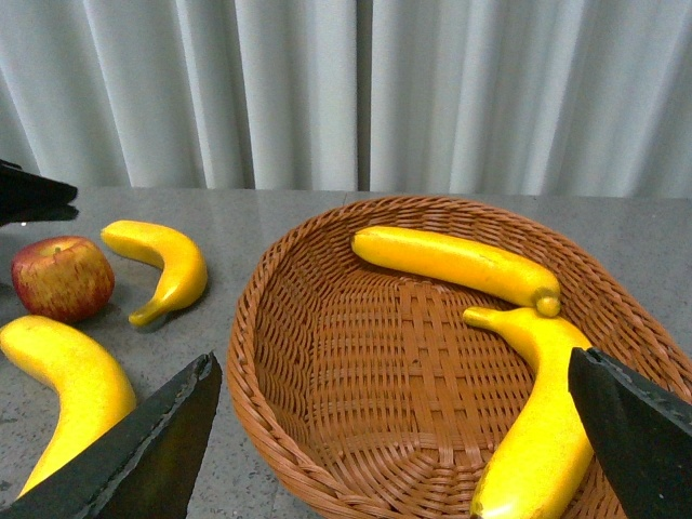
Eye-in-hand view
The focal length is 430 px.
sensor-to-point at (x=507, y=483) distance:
185mm.
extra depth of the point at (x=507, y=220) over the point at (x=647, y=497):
311mm.
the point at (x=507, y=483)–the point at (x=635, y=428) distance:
125mm.
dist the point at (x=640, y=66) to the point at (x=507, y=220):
349mm.
